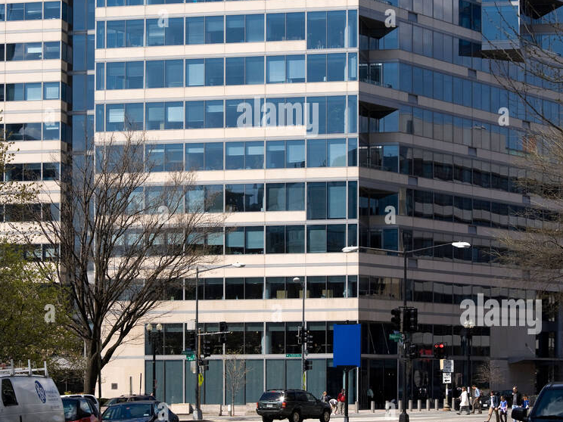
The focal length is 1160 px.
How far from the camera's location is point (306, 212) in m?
77.5

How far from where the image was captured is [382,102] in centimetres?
7813

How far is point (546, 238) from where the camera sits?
149 ft

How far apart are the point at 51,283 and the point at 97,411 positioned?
17188 millimetres

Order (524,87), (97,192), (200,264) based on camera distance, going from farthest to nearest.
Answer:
(200,264) > (97,192) > (524,87)

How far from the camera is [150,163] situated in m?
59.5

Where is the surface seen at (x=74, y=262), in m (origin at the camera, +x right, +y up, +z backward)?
(-9.02, -2.26, -50.77)

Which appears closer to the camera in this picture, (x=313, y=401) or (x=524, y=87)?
(x=524, y=87)

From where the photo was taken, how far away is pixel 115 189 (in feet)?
170

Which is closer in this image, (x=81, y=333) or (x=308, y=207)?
(x=81, y=333)

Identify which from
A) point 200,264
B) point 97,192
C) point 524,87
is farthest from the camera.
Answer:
point 200,264

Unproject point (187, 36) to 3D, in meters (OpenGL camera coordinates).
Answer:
(-6.43, 11.89, -78.73)

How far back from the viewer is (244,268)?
3062 inches

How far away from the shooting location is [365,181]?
77519mm

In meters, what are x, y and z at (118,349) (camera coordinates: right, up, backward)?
(-11.06, -9.35, -79.28)

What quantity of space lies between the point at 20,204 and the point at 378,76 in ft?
119

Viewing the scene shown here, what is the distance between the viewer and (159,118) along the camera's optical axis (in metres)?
78.8

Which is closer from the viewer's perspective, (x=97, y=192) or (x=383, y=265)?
(x=97, y=192)

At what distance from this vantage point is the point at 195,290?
3043 inches

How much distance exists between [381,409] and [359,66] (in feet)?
75.3

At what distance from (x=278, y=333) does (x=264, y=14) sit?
2149 centimetres

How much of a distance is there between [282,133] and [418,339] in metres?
17.0

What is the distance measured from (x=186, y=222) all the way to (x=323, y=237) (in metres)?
21.1
